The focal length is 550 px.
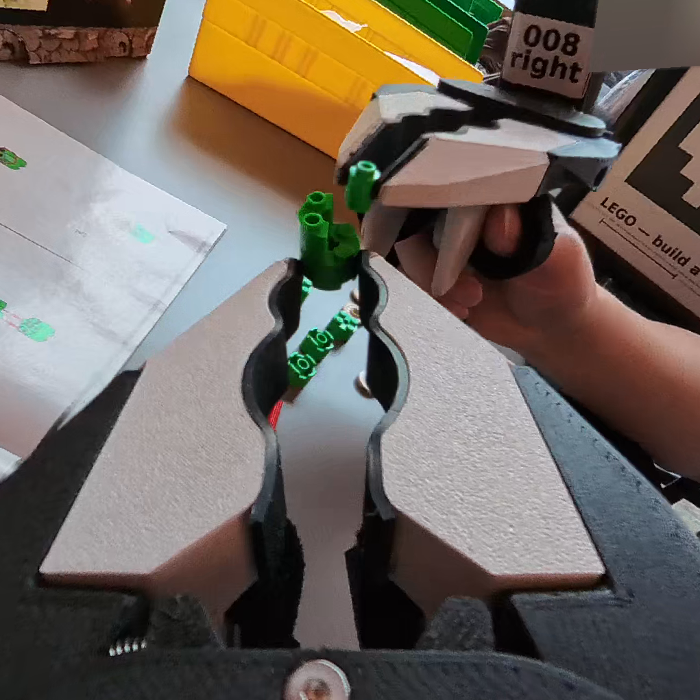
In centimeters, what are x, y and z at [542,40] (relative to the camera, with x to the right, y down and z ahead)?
(8.4, -13.6, 23.4)

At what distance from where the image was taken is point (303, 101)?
45.9cm

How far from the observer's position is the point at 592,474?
0.08 m

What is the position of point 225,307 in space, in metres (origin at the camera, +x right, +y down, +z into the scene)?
(-0.025, -0.009, 0.111)

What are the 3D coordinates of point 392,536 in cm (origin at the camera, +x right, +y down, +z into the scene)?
(0.5, 2.3, 7.3)

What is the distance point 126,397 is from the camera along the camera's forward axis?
8.9 cm

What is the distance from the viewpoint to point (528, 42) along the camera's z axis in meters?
0.24

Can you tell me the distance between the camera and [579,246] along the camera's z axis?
9.29 inches

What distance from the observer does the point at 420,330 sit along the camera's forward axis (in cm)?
10.4

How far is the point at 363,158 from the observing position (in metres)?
0.14

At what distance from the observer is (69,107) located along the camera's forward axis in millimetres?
336

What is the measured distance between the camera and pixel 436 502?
74 millimetres
